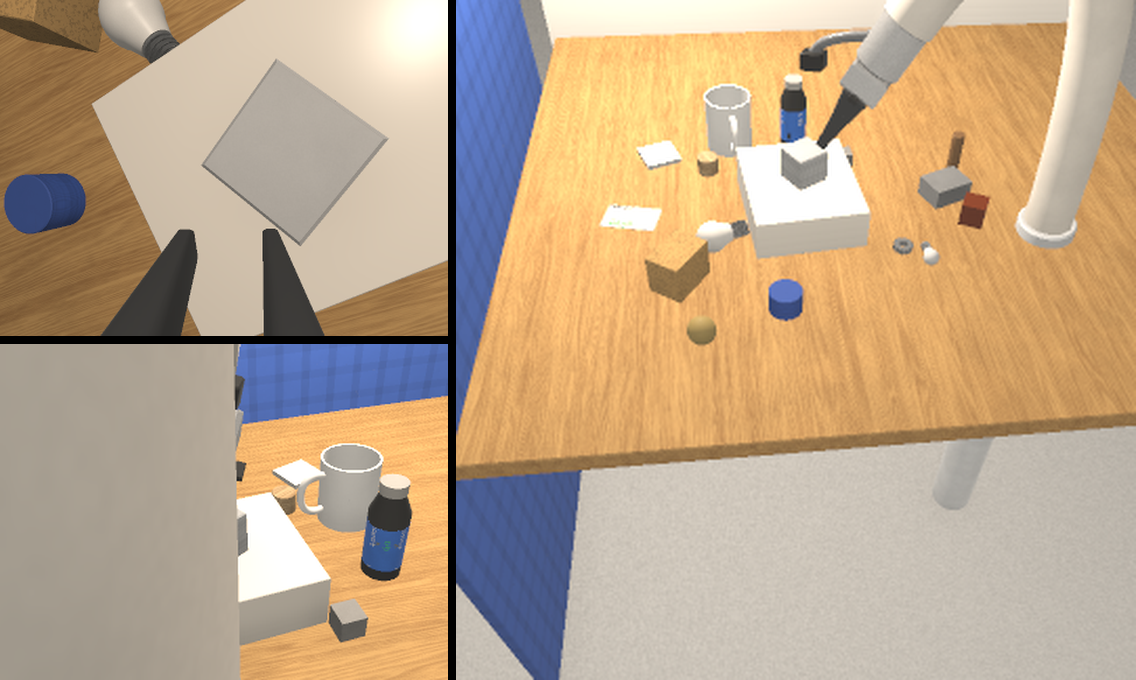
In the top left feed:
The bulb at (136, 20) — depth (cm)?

about 22.1 centimetres

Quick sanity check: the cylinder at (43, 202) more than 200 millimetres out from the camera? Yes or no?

yes

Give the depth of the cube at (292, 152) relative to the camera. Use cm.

about 11.3 centimetres

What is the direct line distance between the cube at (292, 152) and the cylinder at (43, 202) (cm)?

about 21.9 centimetres

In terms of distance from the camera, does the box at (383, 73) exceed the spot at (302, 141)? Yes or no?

yes

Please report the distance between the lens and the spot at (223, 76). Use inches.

about 6.9 inches

